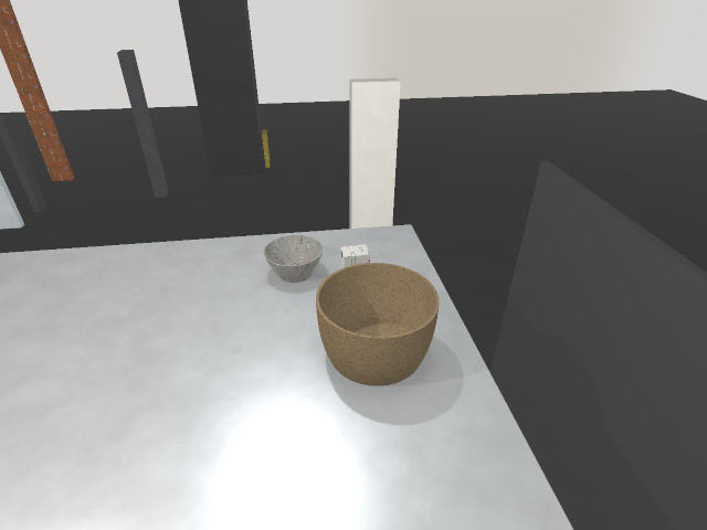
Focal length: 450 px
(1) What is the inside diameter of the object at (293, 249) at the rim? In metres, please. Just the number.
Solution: 0.121
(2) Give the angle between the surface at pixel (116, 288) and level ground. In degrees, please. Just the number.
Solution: 0
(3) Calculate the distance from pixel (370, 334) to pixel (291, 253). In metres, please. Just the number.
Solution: 0.302
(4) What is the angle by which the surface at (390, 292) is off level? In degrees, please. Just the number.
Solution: 83
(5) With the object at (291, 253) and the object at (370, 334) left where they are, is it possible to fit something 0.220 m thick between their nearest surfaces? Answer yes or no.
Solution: No
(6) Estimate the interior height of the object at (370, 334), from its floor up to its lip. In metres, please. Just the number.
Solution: 0.112
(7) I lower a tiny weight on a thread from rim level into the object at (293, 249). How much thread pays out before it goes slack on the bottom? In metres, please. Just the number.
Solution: 0.053
